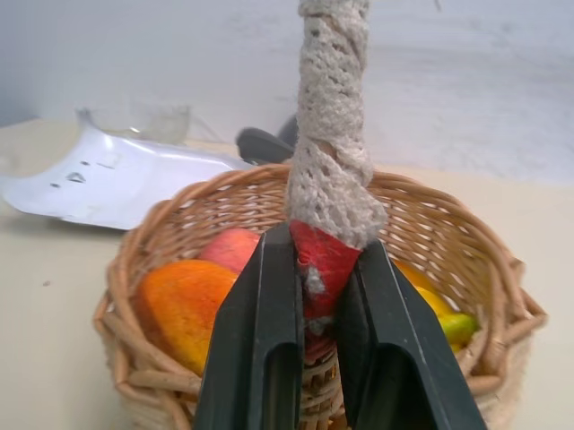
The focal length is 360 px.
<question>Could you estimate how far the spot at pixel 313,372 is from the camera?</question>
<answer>9.3 cm</answer>
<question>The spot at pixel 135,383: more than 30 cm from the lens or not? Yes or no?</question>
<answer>No</answer>
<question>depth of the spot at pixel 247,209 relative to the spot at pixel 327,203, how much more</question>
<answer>19.9 cm</answer>
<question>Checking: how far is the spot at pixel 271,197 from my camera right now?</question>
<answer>27.6 cm</answer>
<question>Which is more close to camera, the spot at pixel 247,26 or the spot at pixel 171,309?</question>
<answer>The spot at pixel 171,309</answer>
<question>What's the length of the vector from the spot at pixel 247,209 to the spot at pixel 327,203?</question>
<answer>20.2 cm</answer>
